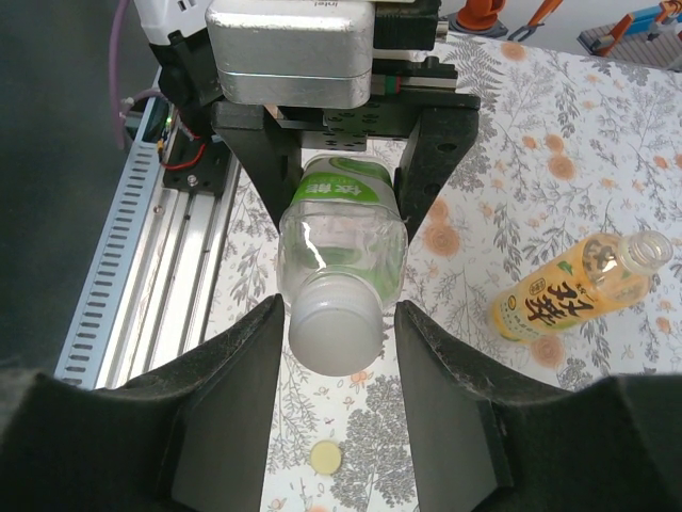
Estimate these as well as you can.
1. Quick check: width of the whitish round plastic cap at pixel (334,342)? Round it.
Somewhere near 0.03 metres.
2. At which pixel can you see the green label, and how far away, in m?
(337,188), 0.19 metres
